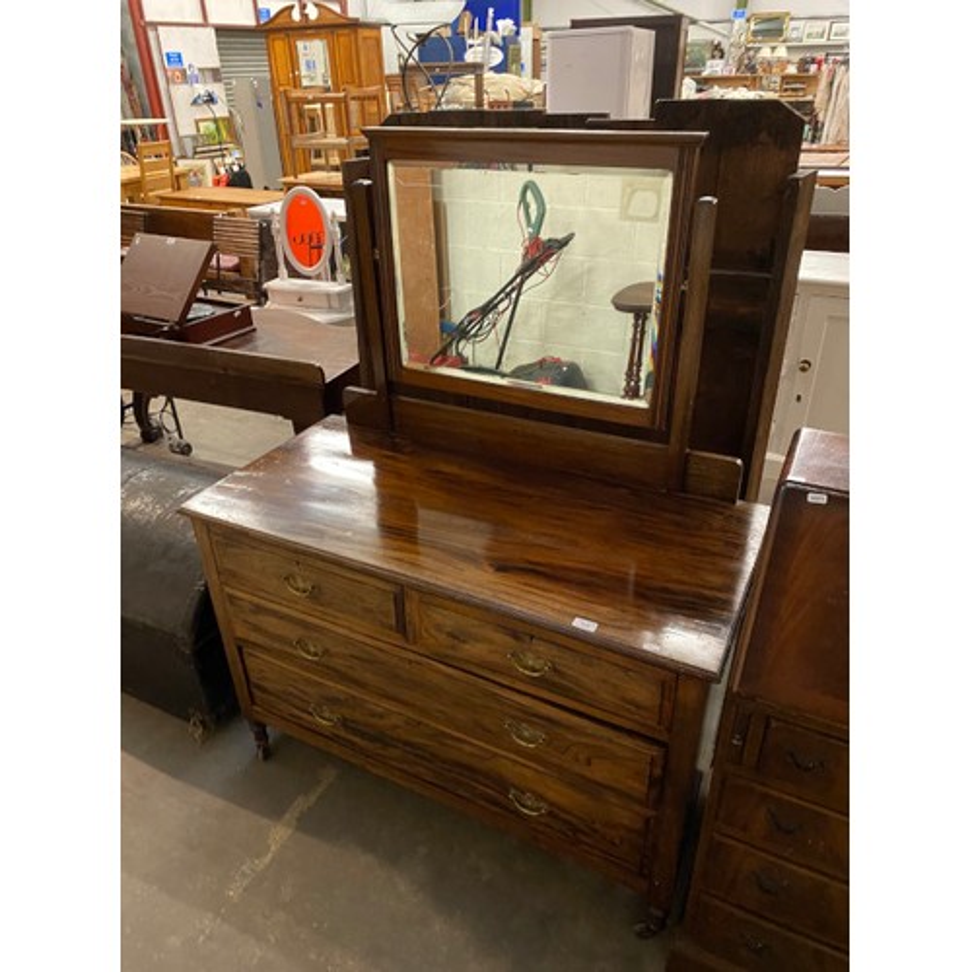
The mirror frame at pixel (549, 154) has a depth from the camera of 1.81m.
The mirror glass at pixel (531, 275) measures 0.58m across.
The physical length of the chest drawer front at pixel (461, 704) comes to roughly 0.95m.
